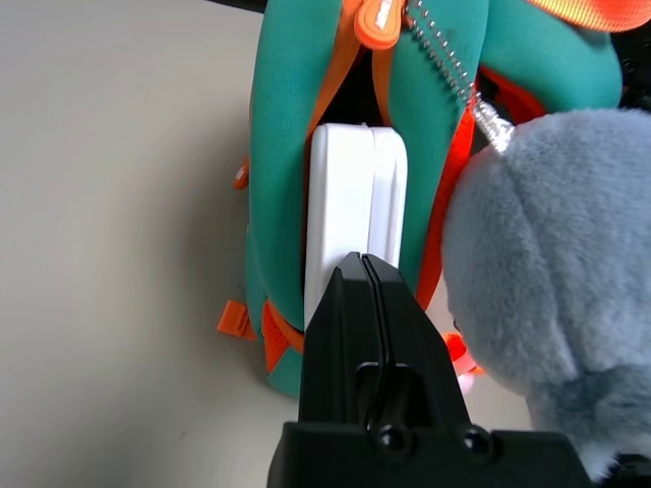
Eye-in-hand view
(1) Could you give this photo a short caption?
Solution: Gripper reaching toward an open bag
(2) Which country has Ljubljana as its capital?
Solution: Slovenia
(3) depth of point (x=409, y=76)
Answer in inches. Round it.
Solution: 5 in.
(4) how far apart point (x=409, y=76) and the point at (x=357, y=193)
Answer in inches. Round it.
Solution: 2 in.
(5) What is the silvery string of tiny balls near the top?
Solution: A ball chain
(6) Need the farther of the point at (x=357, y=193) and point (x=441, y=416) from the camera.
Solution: The point at (x=357, y=193).
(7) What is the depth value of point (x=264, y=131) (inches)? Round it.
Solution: 6 in.
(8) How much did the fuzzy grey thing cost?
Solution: Can't tell from the photo
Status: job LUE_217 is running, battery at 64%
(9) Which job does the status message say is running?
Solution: LUE_217
